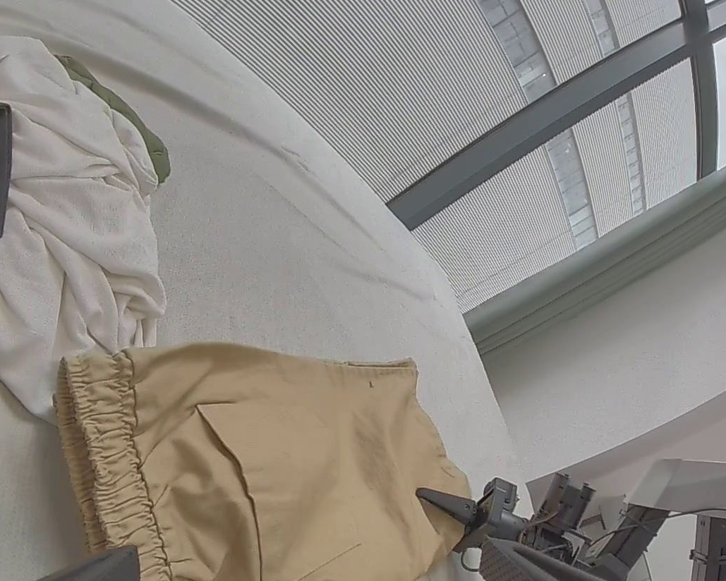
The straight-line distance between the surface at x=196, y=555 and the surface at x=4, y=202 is 206 mm.
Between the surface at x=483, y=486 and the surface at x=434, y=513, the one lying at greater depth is the surface at x=483, y=486.
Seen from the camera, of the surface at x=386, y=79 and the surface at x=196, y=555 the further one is the surface at x=386, y=79.
